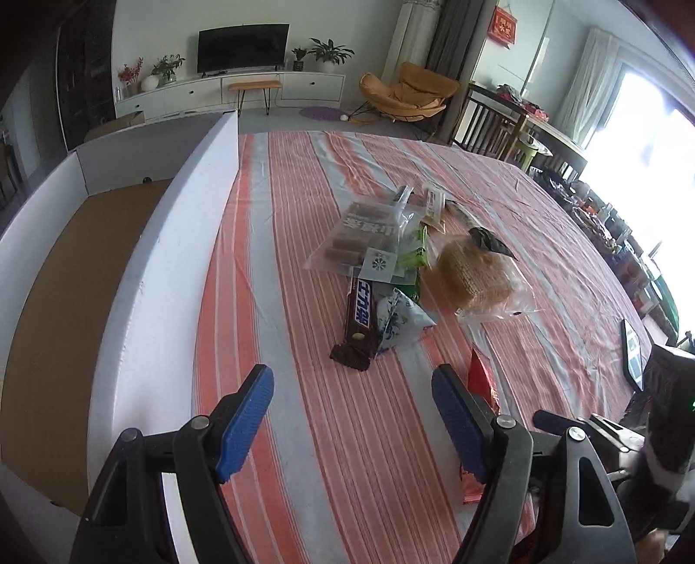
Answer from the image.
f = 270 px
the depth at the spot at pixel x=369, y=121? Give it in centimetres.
Approximately 197.2 centimetres.
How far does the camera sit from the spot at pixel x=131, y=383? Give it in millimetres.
Roughly 83 millimetres.
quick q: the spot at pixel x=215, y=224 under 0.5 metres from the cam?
yes
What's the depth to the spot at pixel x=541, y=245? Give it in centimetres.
Approximately 39.5 centimetres.
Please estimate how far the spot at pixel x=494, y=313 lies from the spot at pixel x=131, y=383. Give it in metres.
It comes to 0.292 metres.
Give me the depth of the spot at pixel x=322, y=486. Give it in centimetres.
Roughly 14.7 centimetres.
